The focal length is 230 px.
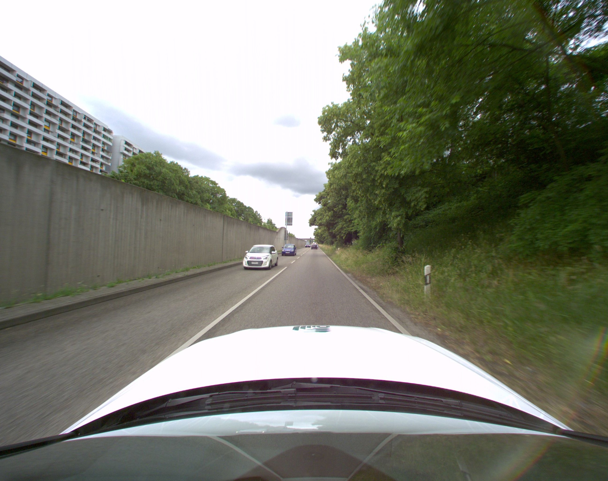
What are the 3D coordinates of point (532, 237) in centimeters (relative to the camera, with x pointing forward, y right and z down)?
(507, 500, -4)

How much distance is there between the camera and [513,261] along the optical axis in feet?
19.4

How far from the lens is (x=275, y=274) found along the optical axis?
1134 cm

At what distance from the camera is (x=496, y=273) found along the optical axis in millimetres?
5747

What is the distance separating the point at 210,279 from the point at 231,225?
827cm

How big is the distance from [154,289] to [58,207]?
3.13 metres

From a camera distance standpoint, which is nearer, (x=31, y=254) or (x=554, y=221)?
(x=554, y=221)

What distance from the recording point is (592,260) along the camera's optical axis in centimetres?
385

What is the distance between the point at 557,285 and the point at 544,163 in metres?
10.6

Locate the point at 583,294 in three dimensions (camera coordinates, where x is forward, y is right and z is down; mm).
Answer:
(2877, 3477, 690)

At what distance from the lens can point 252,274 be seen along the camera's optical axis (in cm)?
1111

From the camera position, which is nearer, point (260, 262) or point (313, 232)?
point (260, 262)

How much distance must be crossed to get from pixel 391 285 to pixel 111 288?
8.26 meters

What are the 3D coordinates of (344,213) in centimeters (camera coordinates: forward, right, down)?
(2799, 446, -315)

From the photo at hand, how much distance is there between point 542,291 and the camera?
11.8ft

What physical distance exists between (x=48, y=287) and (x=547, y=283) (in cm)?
1015

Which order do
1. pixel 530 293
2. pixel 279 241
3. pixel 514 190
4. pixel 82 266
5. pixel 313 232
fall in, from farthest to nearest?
pixel 313 232
pixel 279 241
pixel 514 190
pixel 82 266
pixel 530 293

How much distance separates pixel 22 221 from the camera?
496cm

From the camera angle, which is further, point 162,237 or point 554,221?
point 162,237

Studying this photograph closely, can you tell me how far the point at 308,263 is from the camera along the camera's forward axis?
18.4 metres

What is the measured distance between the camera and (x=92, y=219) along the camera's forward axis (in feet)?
21.4

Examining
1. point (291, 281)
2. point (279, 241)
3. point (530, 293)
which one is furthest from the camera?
point (279, 241)

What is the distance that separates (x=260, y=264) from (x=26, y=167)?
988 cm
